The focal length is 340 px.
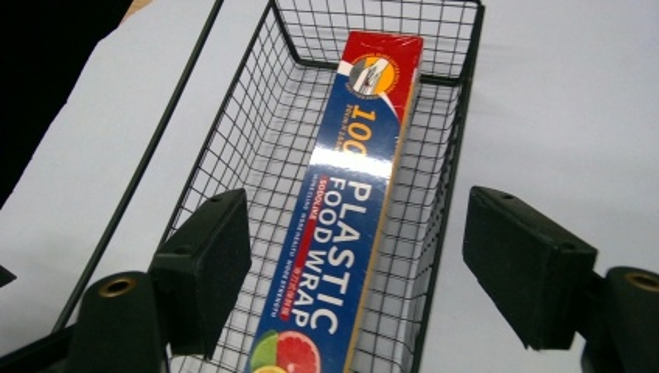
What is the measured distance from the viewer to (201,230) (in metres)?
0.073

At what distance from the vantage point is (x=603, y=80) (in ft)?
0.826

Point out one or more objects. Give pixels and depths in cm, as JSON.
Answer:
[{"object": "box", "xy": [350, 210], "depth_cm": 19.2}]

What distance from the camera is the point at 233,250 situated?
0.275 feet

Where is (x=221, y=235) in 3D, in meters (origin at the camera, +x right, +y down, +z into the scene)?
(-0.024, 0.011, 0.076)

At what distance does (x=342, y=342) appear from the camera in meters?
0.169

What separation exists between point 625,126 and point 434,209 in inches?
6.31

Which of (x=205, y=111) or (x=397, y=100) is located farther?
(x=205, y=111)

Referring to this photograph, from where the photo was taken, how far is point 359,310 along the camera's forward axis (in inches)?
6.94

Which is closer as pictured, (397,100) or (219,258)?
(219,258)

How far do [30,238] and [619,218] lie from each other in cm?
45.9

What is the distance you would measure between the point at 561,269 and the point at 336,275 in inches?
5.03

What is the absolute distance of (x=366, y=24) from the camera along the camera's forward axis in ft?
1.005

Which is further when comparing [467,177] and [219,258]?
[467,177]

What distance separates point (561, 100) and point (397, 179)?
0.138 meters

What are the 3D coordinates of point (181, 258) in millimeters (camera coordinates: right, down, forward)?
(-27, 13, 63)

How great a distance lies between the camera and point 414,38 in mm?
226

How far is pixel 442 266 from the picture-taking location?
0.227 metres
